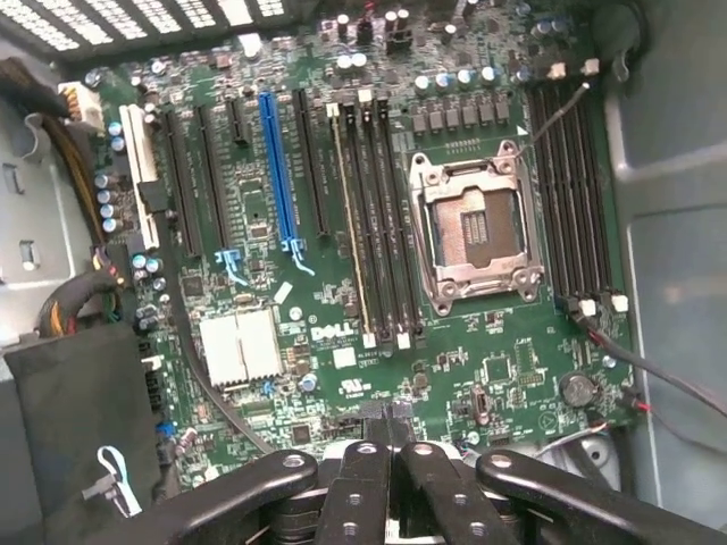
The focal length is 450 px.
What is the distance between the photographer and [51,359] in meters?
0.193

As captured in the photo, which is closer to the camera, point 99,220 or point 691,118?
point 691,118

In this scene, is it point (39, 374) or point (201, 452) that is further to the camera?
point (201, 452)

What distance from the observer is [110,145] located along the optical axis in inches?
11.01

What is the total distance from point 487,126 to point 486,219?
59 millimetres

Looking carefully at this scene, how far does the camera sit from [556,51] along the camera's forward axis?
280mm

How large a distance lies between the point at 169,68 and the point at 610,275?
1.015ft

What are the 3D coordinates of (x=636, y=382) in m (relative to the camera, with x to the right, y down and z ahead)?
(0.182, 0.069, 0.294)

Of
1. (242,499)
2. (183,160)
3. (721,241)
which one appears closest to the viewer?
(242,499)

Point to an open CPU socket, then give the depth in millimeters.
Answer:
[475,228], 285 millimeters

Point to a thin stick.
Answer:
(349,216)

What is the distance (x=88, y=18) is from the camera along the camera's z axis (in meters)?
0.239

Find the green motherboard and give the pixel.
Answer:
[295, 330]

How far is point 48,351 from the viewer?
19.3cm

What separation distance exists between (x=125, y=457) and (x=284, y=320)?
0.114m

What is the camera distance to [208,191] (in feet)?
0.923

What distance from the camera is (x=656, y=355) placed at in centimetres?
27.4

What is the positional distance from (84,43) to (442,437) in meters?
0.328

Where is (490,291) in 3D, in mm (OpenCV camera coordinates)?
(81, 8, 284)

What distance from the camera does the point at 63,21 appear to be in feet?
0.781
